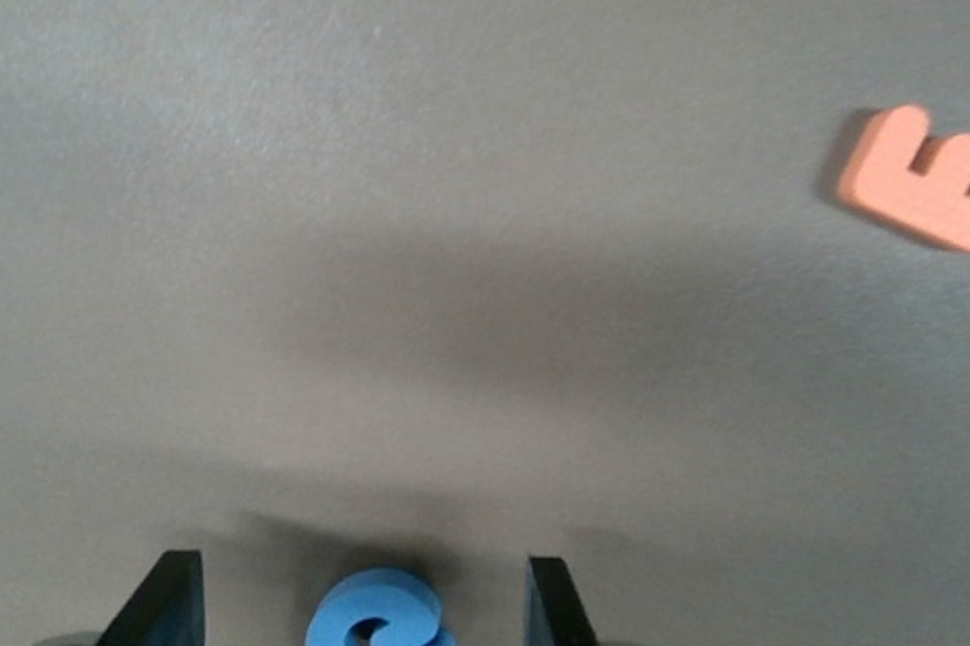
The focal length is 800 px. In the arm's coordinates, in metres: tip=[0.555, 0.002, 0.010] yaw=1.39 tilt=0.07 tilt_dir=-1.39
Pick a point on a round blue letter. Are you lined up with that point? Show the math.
Round blue letter: pixel (380, 644)
Spot straight below the gripper: (367, 593)
Error right in the image ≈ 0.002 m
Error up in the image ≈ -0.013 m
Image right, in the arm's axes = (cos(yaw), sin(yaw)) = (cos(1.39), sin(1.39)) = (0.180, 0.984)
Image up, in the arm's axes = (-sin(yaw), cos(yaw)) = (-0.984, 0.180)
Move = error right · image right + error up · image up = 0.002 · (0.180, 0.984) + (-0.013) · (-0.984, 0.180) = (0.013, 0.000) m
New position = tip + move = (0.555, 0.002) + (0.013, 0.000) = (0.568, 0.002) m
Length of the move = √(0.013² + 0.000²) = 0.013 m
Lined up (within 0.02 m)? 0.013 < 0.02, so yes
